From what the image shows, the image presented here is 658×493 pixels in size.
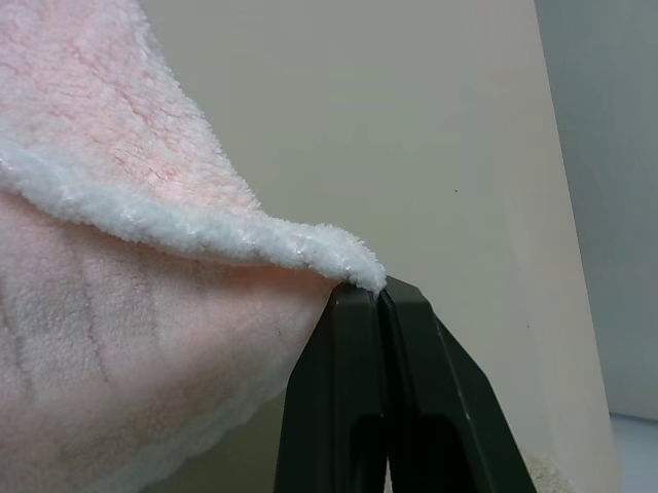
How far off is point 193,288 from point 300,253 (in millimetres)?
25

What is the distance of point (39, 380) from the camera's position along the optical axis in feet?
0.240

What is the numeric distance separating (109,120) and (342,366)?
6.9cm

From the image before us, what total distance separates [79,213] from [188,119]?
0.038m

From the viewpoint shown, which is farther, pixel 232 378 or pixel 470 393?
pixel 232 378

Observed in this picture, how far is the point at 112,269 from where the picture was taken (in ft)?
0.256

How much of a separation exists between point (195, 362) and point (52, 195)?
0.141 feet

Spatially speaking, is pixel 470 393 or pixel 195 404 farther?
pixel 195 404

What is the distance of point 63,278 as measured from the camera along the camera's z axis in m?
0.073

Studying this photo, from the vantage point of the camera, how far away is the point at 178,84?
0.100 meters

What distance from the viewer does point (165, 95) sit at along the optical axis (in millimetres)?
94

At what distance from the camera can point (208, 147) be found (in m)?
0.098

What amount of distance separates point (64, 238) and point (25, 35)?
0.042 m

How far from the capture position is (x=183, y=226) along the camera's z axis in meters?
0.077

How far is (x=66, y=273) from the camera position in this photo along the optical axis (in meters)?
0.073

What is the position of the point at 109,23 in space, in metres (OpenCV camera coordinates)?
(-0.047, -0.048, 0.087)

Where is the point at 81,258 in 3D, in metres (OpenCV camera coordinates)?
(-0.045, 0.002, 0.075)

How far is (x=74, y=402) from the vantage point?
77mm

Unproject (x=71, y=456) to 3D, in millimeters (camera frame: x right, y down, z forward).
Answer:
(-49, 41, 78)

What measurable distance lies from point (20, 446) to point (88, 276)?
3.3 centimetres
